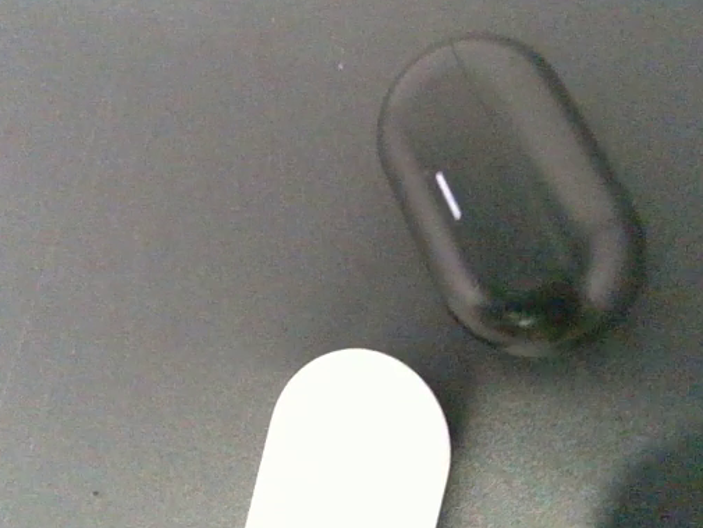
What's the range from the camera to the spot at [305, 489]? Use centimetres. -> The camera is 12.5 cm from the spot at [305, 489].
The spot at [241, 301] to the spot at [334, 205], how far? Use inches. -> It comes to 1.5 in.
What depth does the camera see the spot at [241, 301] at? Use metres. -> 0.162 m or so.
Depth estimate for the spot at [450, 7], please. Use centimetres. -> It's 14.3 cm away.
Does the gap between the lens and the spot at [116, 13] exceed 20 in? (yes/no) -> No
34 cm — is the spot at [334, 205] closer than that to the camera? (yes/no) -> Yes
